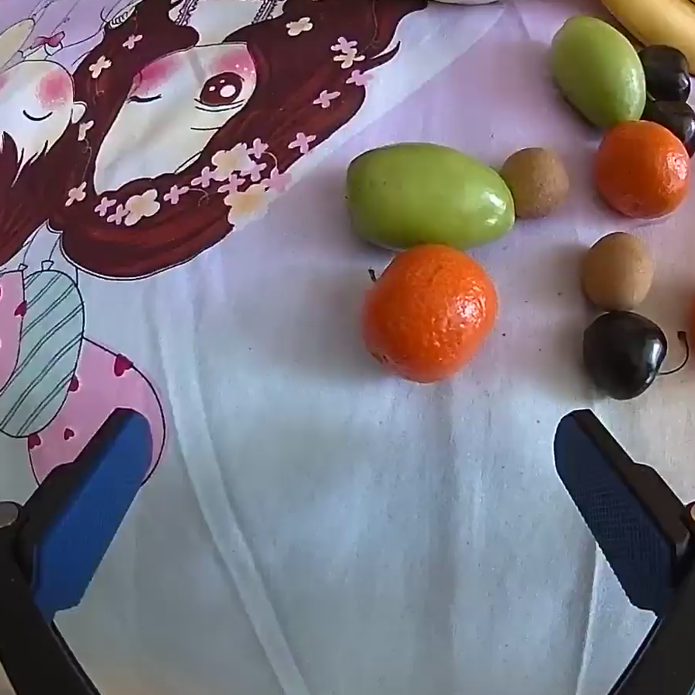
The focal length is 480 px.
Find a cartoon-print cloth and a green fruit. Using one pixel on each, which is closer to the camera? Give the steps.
Cartoon-print cloth: pixel (91, 210), depth ≈ 18.9 cm
Green fruit: pixel (411, 193), depth ≈ 14.4 cm
Compare the depths: 14.4 < 18.9
Answer: green fruit
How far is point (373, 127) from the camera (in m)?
0.184
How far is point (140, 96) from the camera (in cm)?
20.7
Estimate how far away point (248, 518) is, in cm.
13.7
